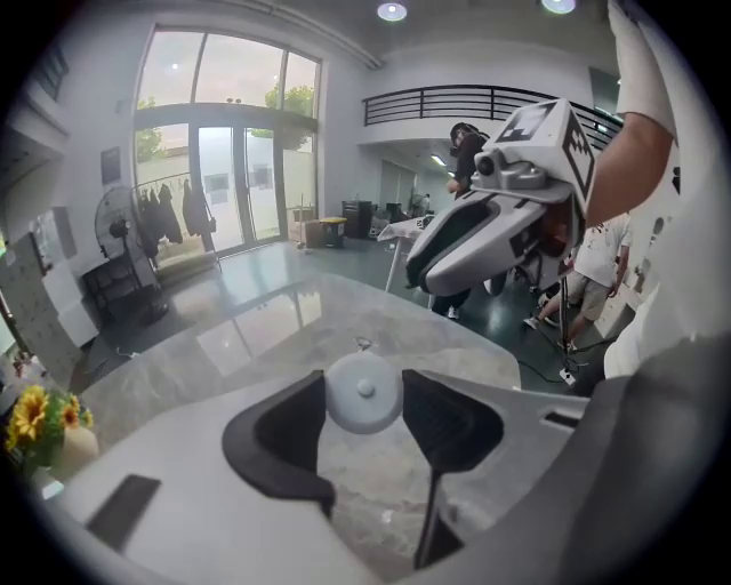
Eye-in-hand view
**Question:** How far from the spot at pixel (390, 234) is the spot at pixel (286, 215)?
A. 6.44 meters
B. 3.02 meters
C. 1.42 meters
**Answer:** B

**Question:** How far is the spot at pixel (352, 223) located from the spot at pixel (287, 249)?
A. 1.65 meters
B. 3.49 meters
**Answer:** A

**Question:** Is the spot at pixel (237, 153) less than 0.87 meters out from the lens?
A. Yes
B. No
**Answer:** B

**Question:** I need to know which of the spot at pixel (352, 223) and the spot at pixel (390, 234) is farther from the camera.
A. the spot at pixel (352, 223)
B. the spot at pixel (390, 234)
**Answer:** A

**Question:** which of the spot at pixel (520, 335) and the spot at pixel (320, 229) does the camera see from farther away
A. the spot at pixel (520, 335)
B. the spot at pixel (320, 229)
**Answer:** B

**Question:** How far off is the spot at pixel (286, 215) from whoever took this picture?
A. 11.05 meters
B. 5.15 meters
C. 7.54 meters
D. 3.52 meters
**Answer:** D

